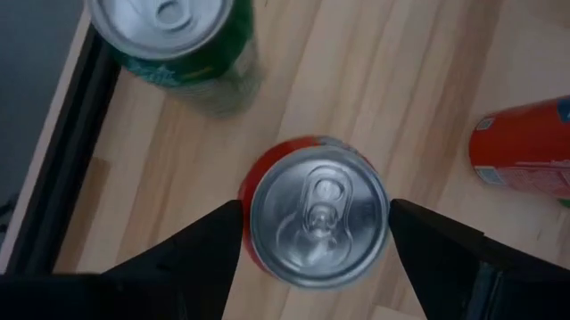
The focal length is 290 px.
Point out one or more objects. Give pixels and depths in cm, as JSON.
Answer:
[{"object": "green can", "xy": [178, 36], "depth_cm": 10.4}, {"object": "red can", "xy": [318, 266], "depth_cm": 10.4}]

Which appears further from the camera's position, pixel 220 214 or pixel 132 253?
pixel 132 253

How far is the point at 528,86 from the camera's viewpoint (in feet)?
0.762

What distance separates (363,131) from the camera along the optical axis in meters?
0.228

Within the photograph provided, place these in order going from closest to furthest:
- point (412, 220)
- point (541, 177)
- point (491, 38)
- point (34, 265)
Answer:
point (412, 220)
point (541, 177)
point (34, 265)
point (491, 38)

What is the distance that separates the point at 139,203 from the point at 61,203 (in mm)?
51

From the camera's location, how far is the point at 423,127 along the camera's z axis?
0.754 ft

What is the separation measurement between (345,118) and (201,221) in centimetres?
16.8

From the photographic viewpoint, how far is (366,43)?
228 millimetres

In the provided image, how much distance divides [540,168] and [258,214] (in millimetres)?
174

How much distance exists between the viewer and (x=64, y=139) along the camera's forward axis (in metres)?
0.205

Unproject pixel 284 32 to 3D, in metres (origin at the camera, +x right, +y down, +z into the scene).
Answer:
(-0.001, -0.099, 0.226)

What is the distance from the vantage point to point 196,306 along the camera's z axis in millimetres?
66

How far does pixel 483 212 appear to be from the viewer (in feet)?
0.760

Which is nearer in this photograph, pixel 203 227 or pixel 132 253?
pixel 203 227

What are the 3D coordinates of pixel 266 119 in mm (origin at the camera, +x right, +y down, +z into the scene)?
(-14, -31, 226)

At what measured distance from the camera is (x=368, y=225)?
0.344 feet

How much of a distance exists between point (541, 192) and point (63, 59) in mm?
352
